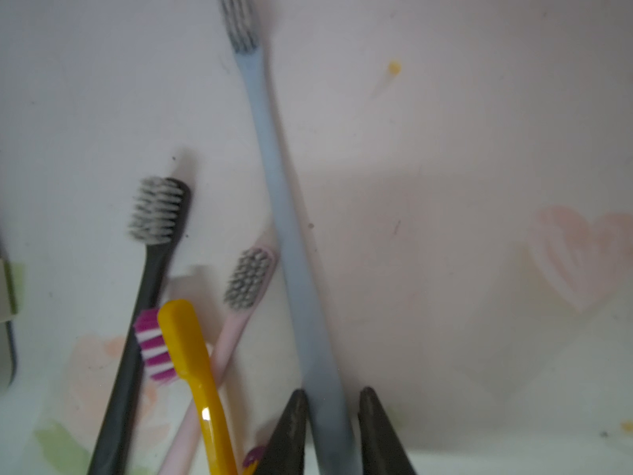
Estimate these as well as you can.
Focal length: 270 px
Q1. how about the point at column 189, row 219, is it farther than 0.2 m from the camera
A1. No

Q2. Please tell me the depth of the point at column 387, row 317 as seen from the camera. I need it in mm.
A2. 95 mm

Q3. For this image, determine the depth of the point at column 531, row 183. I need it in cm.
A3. 8.8 cm

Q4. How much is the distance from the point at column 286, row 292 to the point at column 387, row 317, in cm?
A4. 3.8 cm

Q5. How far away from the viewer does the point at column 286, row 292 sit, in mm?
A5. 97 mm

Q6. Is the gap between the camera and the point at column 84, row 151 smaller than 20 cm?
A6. Yes

